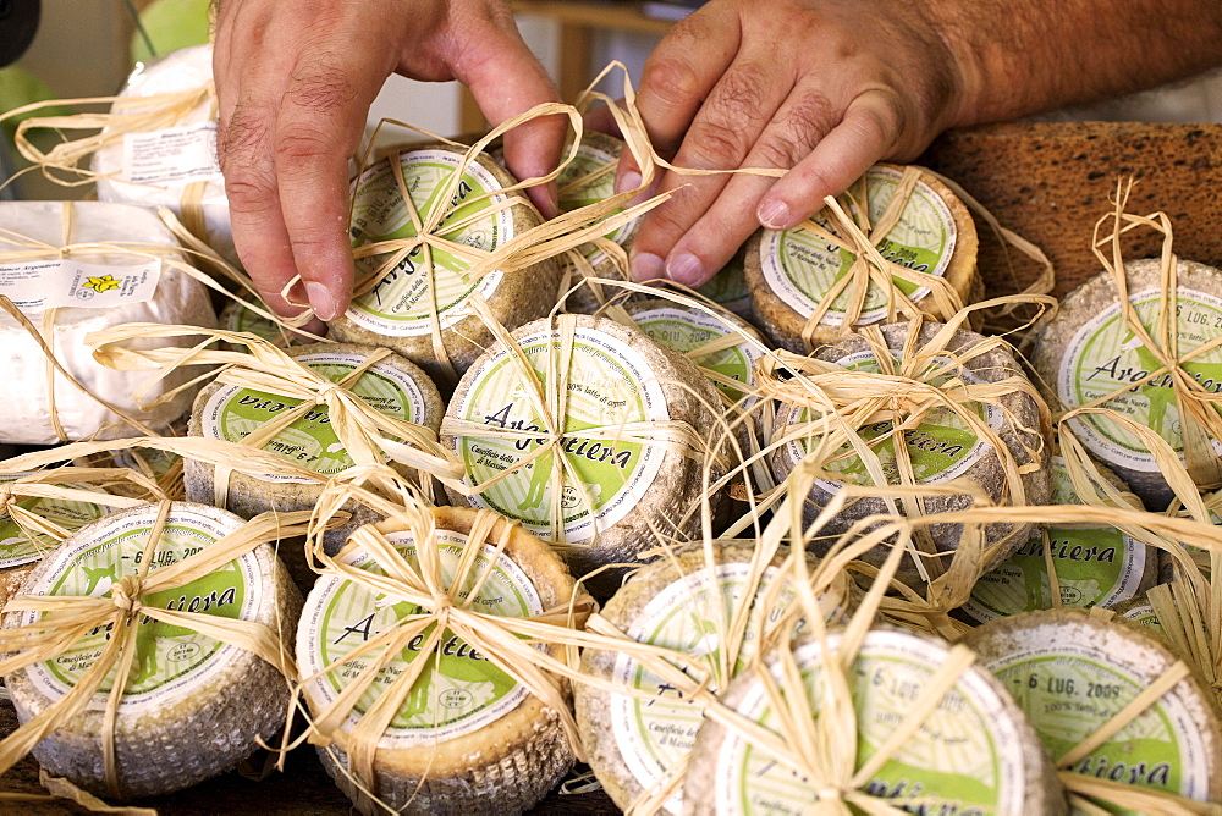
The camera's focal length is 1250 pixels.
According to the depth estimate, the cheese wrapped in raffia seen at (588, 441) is 0.38 meters from the camera.
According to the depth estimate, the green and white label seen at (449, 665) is 0.34 meters from the camera.
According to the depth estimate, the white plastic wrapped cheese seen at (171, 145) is 0.51 meters from the camera.
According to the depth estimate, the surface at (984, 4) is 0.52 meters from the camera.
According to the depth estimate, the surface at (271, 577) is 0.35 meters from the camera.
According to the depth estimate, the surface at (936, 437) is 0.38 meters from the camera.
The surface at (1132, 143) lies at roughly 0.45 meters from the camera.
